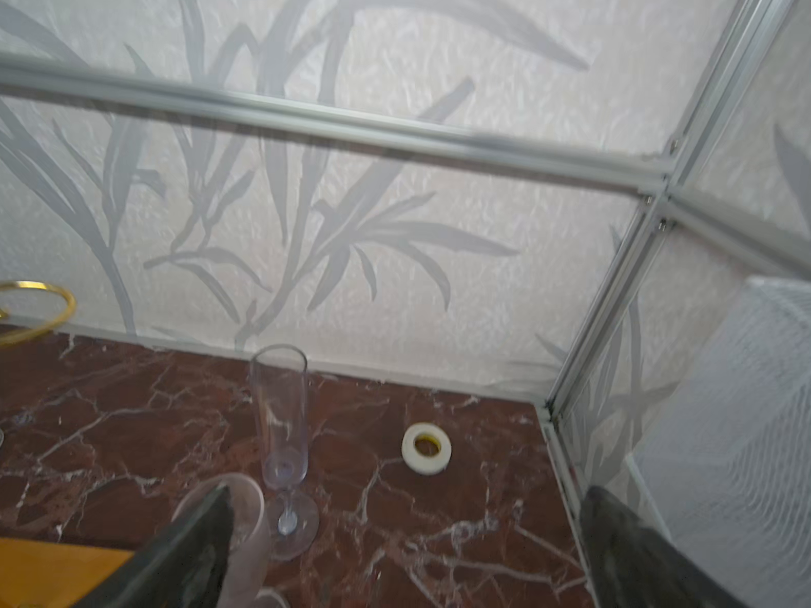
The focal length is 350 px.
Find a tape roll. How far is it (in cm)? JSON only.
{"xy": [423, 431], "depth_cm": 53.1}
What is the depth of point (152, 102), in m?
0.420
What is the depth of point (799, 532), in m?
0.240
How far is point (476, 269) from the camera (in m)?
0.552
